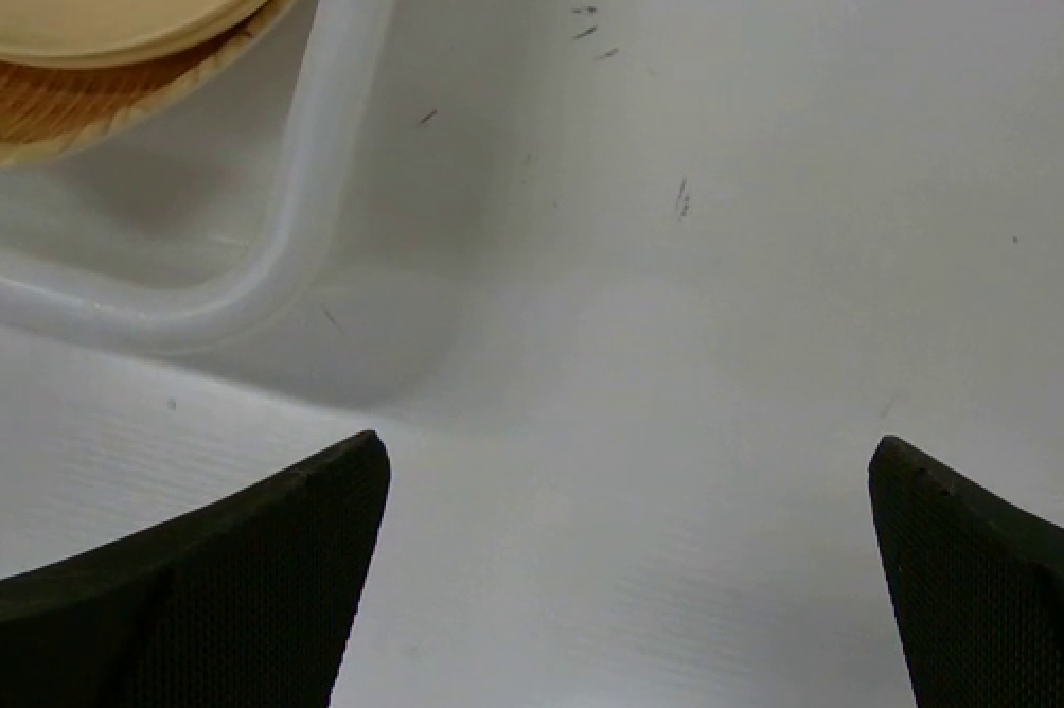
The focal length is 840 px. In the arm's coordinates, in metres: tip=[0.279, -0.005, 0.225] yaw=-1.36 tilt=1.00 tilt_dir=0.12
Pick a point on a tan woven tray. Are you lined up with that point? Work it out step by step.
Tan woven tray: pixel (26, 117)
Going straight down, the gripper lands at: (580, 452)
Gap right in the image: about -0.203 m
Gap up in the image: about 0.118 m
Image right, in the arm's axes = (cos(yaw), sin(yaw)) = (cos(-1.36), sin(-1.36)) = (0.209, -0.978)
Image up, in the arm's axes = (-sin(yaw), cos(yaw)) = (0.978, 0.209)
Move = gap right * image right + gap up * image up = -0.203 * (0.209, -0.978) + 0.118 * (0.978, 0.209) = (0.073, 0.223) m
New position = tip + move = (0.279, -0.005) + (0.073, 0.223) = (0.352, 0.218) m
Distance to move = sqrt(0.073^2 + 0.223^2) = 0.235 m
Lined up (within 0.02 m)? 0.235 >= 0.02, so no
